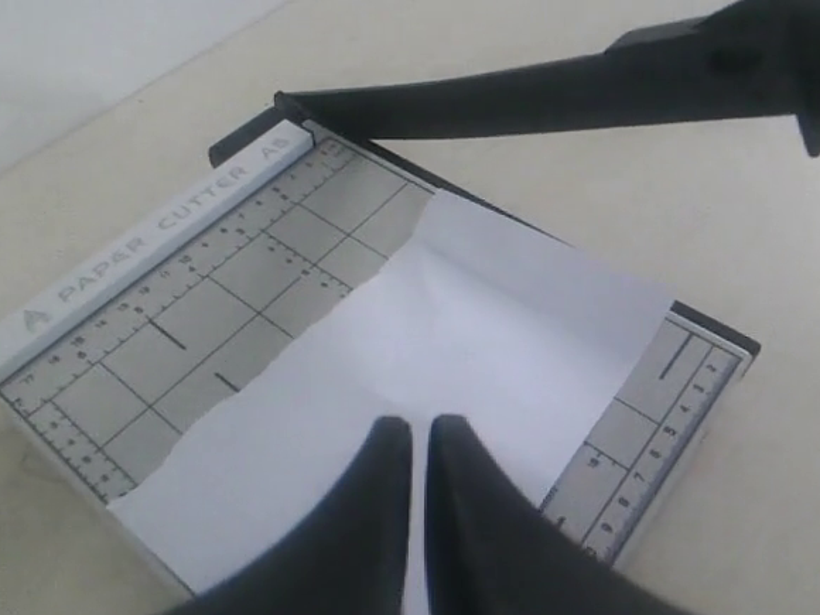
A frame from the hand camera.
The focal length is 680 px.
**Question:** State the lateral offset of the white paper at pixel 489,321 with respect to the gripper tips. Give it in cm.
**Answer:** 2.9 to the right

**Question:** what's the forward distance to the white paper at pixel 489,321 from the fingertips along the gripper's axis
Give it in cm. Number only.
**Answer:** 13.0

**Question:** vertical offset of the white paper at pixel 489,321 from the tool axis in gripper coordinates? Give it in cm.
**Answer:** 2.3 down

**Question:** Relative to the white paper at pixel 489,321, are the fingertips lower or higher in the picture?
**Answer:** lower

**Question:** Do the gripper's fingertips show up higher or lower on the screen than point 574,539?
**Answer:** higher

